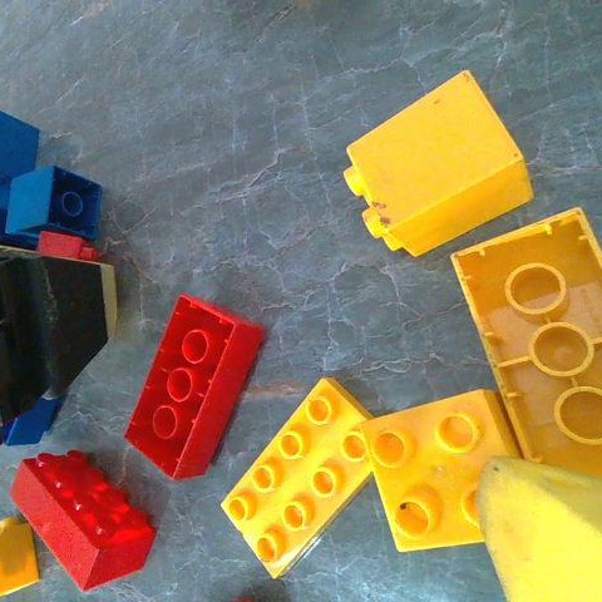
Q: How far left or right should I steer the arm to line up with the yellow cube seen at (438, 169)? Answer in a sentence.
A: It comes to 5.7 cm right.
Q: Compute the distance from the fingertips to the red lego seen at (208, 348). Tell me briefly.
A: My estimate: 9.1 cm.
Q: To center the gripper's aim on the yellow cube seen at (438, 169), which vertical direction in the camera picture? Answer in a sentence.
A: Shift up.
